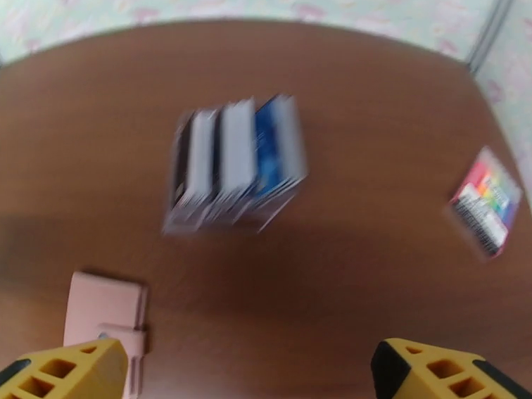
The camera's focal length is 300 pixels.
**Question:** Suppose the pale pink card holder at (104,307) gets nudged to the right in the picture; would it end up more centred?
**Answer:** Yes

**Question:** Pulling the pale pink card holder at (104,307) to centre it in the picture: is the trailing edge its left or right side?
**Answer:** Left

